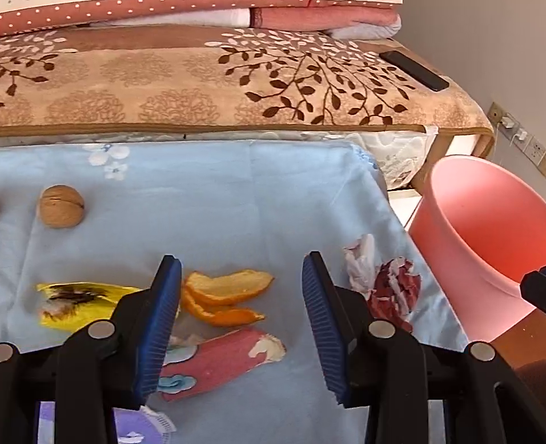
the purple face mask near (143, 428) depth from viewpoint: 151 mm
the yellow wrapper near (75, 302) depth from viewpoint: 193 mm
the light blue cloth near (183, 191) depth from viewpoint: 315 mm
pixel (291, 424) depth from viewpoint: 196 mm
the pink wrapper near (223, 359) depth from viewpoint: 199 mm
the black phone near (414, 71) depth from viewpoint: 635 mm
